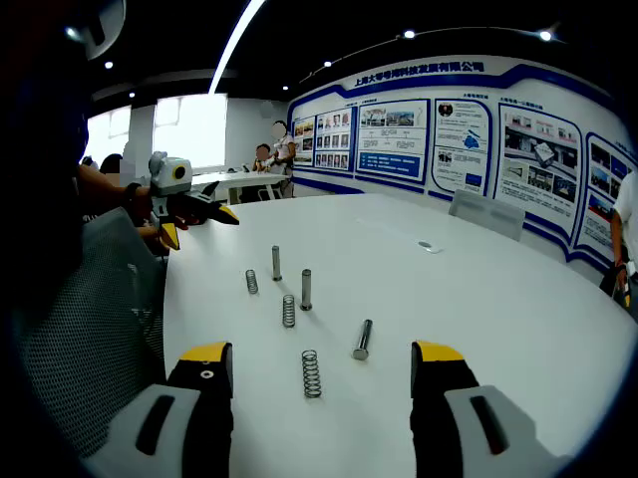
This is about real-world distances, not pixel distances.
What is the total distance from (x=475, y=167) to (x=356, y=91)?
2.167m

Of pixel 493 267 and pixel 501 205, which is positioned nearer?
pixel 493 267

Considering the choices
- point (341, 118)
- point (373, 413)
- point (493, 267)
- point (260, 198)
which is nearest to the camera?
point (373, 413)

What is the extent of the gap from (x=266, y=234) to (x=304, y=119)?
4.312 m

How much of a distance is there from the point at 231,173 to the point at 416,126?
2.620 meters

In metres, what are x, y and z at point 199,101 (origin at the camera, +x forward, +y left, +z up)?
(3.134, 2.647, 3.113)

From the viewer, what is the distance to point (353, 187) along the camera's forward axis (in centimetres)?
318.7

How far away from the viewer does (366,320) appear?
0.248 meters

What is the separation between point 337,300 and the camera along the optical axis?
0.301 m

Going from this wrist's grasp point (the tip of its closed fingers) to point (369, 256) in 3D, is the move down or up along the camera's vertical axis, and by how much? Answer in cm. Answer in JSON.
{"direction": "up", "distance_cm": 3.8}

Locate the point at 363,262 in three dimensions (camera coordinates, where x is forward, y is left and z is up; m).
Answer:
(0.416, -0.081, -0.034)

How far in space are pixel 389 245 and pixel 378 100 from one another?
2.799m

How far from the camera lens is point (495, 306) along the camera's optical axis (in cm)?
27.2

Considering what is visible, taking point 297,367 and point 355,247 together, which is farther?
point 355,247

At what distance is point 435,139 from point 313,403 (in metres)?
2.507

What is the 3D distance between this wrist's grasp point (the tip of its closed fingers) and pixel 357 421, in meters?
0.095

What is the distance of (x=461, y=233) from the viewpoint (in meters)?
0.663

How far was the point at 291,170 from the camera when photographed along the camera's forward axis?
9.081 ft

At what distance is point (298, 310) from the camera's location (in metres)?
0.275

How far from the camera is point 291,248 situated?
0.460m

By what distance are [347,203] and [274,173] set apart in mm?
2026

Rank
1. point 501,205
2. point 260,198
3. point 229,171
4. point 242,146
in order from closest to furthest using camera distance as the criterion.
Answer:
point 501,205
point 260,198
point 229,171
point 242,146

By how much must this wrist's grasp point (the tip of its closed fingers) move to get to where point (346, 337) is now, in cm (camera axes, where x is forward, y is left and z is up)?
(10.8, -2.4, -4.8)

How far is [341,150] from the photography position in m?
3.220

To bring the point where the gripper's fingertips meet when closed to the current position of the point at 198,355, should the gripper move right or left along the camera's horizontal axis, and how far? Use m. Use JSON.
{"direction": "left", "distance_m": 0.063}

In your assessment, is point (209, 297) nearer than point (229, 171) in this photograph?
Yes

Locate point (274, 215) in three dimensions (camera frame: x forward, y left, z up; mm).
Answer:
(705, 166, 103)
